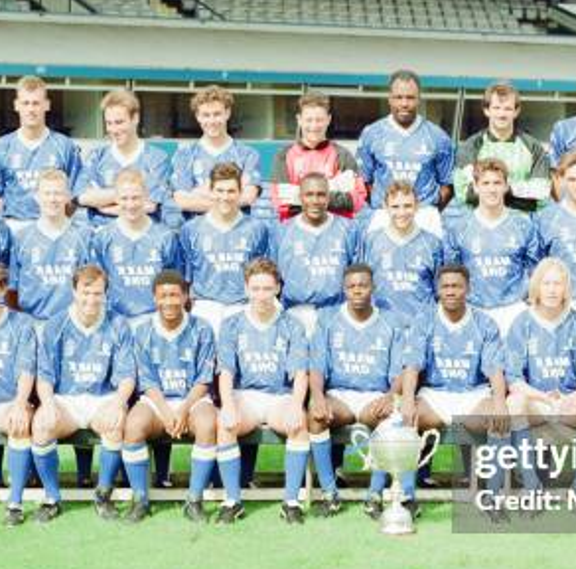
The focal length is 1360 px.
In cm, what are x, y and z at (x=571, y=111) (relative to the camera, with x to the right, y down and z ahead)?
(581, -355, 2765)

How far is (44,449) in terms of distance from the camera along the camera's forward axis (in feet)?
23.4

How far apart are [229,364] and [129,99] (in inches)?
66.7

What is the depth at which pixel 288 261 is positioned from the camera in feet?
25.0

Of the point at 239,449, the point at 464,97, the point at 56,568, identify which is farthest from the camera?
the point at 464,97

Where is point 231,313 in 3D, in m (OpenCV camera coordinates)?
(-0.31, 0.16, 7.42)

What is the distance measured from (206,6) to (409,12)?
4.23m

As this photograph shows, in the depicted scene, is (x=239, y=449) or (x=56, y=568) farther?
(x=239, y=449)

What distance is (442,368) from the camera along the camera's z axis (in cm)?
730

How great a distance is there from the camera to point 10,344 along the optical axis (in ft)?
24.1

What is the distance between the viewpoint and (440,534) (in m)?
6.79

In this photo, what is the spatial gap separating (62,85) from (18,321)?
16.5 meters

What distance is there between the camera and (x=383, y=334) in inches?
287

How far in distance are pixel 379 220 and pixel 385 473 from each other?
143 cm

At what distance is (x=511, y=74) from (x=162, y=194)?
19.3 metres

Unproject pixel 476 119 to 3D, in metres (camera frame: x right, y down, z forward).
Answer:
(3.74, -3.27, 26.82)

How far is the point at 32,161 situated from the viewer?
8.07m

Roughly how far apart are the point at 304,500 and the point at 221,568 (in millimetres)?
1190

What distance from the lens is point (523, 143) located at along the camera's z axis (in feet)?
26.1

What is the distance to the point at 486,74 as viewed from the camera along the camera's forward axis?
2615cm

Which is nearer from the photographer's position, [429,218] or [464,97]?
[429,218]

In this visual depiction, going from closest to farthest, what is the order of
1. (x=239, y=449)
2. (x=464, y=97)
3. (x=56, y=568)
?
(x=56, y=568) < (x=239, y=449) < (x=464, y=97)
